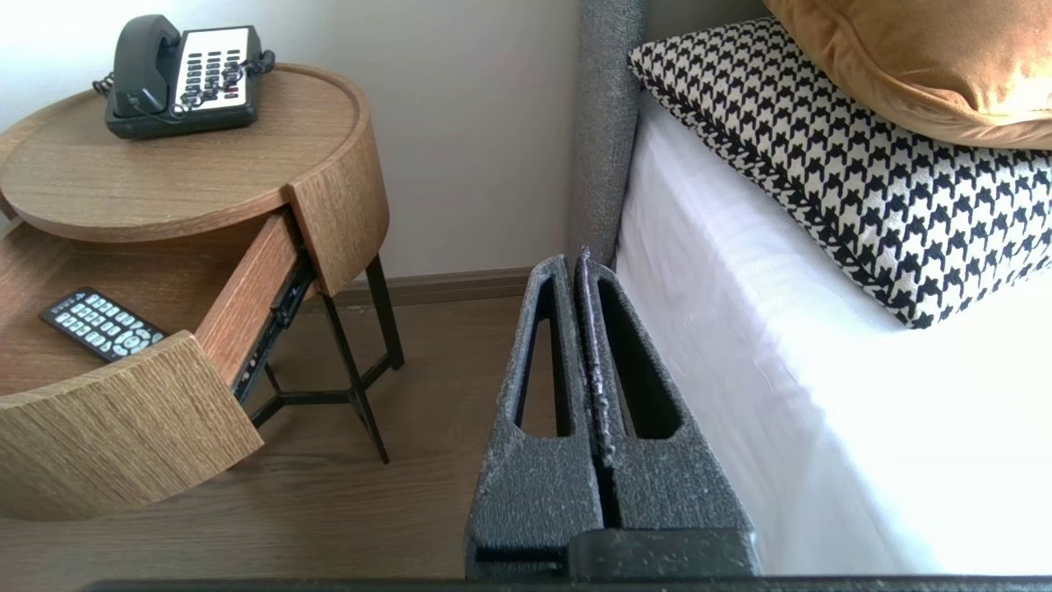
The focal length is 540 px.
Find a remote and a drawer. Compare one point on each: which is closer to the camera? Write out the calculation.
Remote: at (101, 323), depth ≈ 49.9 cm
Drawer: at (122, 418), depth ≈ 36.4 cm
Compare the depths: 36.4 < 49.9
Answer: drawer
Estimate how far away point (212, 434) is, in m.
0.42
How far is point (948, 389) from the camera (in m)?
0.35
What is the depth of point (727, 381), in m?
0.48
